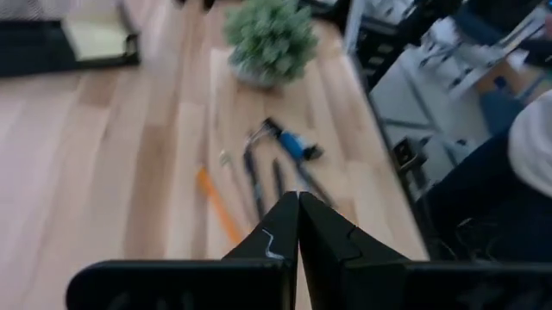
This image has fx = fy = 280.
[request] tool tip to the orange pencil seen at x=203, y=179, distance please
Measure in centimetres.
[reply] The fingertips are 26.9 centimetres from the orange pencil seen at x=203, y=179.
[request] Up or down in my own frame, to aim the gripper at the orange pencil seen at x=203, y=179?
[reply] In the gripper frame, the vertical direction toward the orange pencil seen at x=203, y=179 is down.
